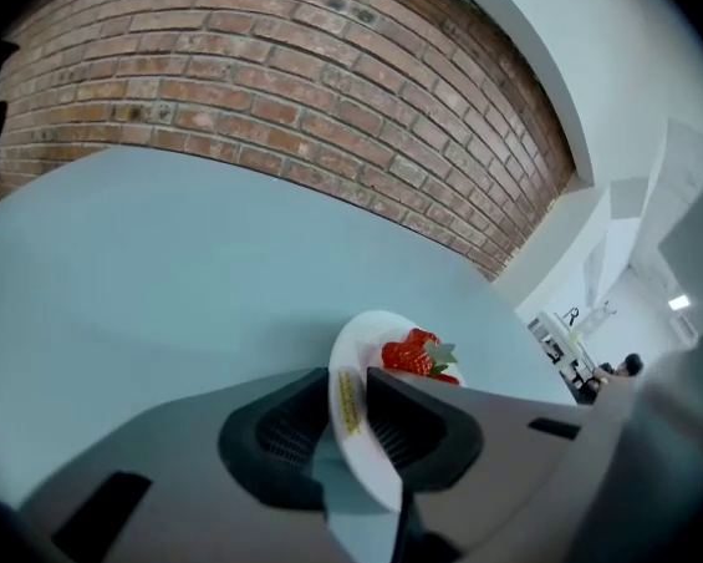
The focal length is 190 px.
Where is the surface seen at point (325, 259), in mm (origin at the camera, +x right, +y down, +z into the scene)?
(-33, -27, 231)

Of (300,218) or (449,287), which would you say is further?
(449,287)

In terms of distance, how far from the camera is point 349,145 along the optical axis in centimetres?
38.7

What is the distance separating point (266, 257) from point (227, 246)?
0.043 m

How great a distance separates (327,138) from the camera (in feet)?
1.211

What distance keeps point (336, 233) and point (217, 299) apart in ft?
0.709

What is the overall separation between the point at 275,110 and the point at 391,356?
496mm

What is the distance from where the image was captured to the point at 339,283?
0.682 ft

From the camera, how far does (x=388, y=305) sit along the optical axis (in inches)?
8.59

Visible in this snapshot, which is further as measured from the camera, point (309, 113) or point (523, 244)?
point (523, 244)

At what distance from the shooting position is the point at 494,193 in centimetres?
53.7

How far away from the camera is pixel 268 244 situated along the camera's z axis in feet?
0.665

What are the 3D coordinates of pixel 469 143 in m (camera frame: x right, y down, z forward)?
(0.341, -0.395, 0.417)

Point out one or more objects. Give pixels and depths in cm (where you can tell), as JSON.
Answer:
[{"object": "plate", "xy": [362, 444]}, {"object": "strawberries", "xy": [414, 354], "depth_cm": 11.8}, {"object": "brick wall", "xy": [264, 102]}]

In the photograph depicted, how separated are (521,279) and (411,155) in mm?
819

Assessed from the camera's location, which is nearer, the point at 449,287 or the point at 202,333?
the point at 202,333

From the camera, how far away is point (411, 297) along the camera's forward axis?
0.258 meters

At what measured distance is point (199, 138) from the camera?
29.3cm
